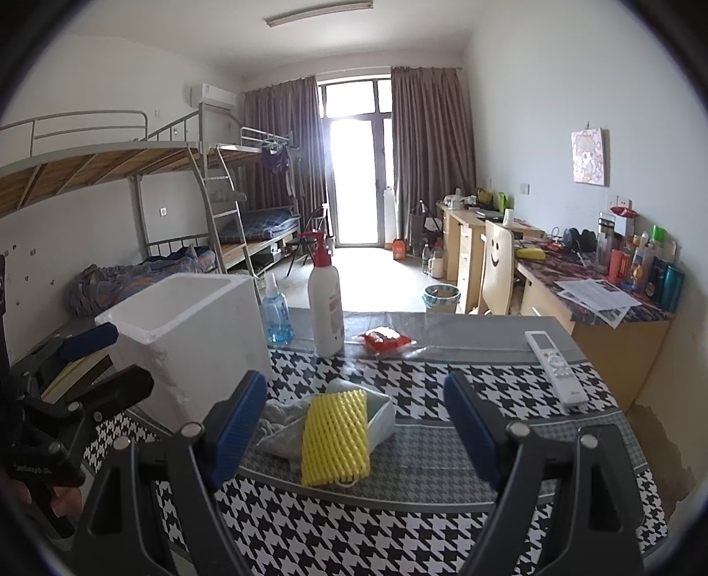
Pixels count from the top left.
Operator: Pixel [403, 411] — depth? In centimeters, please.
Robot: 32.2 centimeters
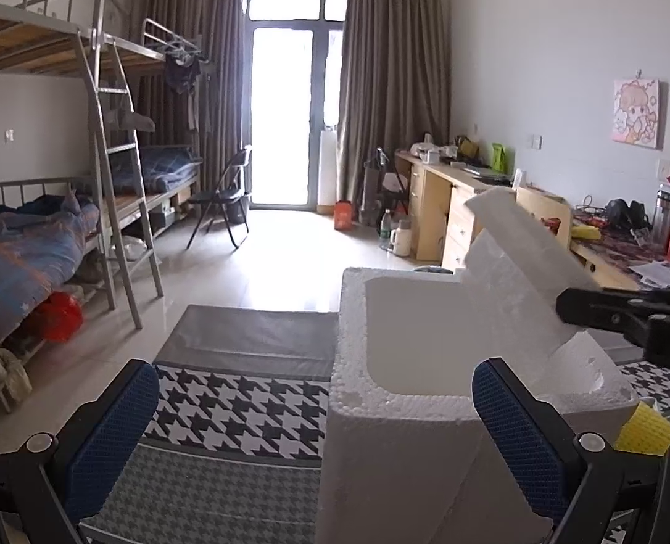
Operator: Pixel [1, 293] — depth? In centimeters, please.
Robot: 83.6 centimeters
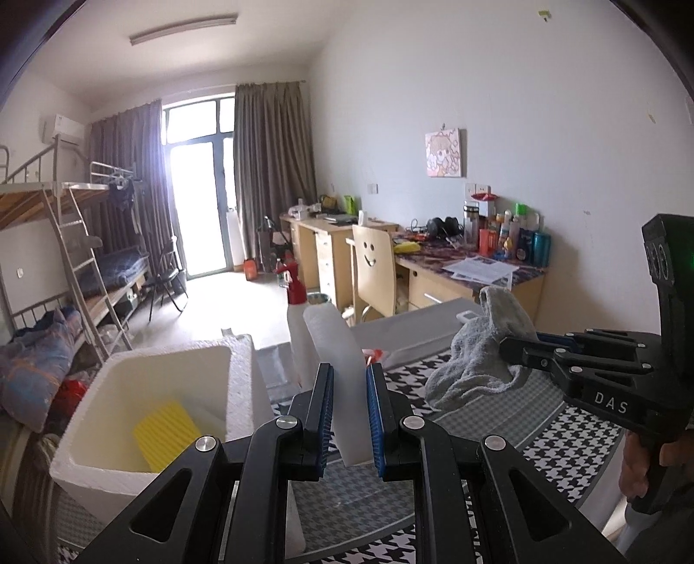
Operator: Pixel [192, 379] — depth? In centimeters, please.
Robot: 22.9 centimeters
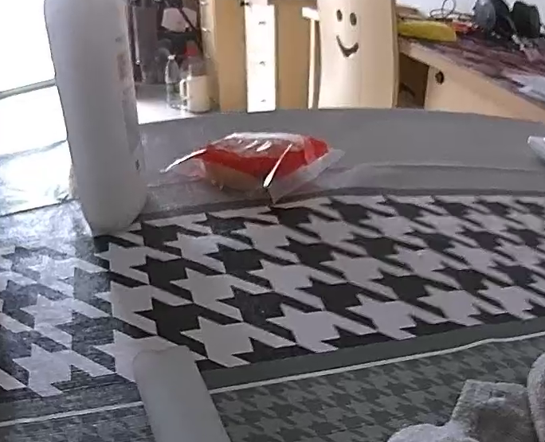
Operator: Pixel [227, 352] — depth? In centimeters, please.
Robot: 18.6 centimeters
